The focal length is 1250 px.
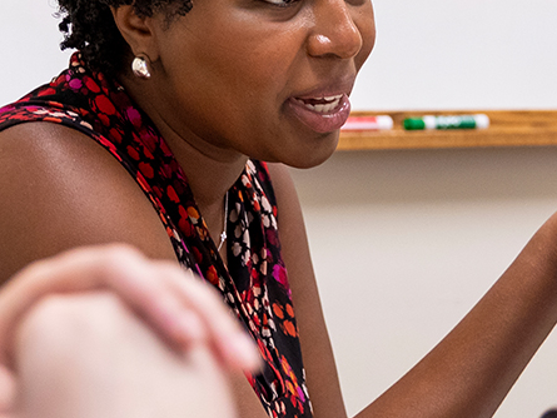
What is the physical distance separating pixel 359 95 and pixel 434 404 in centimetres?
99

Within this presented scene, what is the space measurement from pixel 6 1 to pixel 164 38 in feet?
1.85

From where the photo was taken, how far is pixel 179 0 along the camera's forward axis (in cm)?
116

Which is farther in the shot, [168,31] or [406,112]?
[406,112]

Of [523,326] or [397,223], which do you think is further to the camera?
[397,223]

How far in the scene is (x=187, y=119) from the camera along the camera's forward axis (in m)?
1.22

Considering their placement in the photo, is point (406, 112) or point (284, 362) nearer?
point (284, 362)

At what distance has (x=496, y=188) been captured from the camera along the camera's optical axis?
2090 mm

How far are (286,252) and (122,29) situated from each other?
0.35 metres

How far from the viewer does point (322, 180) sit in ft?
6.37

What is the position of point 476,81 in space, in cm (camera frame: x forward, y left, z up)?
(203, -32, 21)

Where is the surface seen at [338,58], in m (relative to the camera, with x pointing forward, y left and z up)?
(1.18, -0.06, 0.14)

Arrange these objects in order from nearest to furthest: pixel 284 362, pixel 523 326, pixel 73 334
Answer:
pixel 73 334, pixel 523 326, pixel 284 362

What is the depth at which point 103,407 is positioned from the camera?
428mm

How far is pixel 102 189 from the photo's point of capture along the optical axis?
3.51ft

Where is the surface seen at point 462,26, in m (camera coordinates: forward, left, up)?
(2.01, -0.29, 0.29)

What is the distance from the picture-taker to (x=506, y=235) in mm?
2106

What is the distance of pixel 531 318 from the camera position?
1036 mm

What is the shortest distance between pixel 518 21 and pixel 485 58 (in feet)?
0.30

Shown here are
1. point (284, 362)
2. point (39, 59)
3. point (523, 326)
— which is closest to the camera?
point (523, 326)

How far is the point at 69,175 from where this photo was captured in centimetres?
106

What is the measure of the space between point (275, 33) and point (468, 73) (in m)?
0.92

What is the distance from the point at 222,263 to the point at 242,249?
3.3 inches
